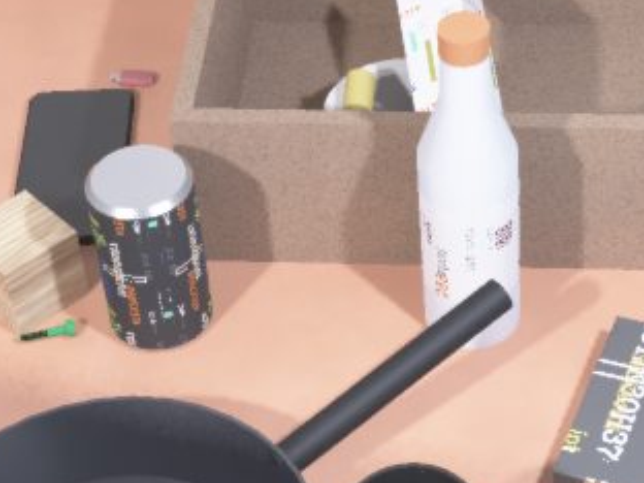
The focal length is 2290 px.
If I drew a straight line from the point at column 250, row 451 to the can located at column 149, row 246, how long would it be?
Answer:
14 cm
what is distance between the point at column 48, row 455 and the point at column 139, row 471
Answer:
6 cm
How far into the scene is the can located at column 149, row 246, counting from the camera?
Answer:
138 cm
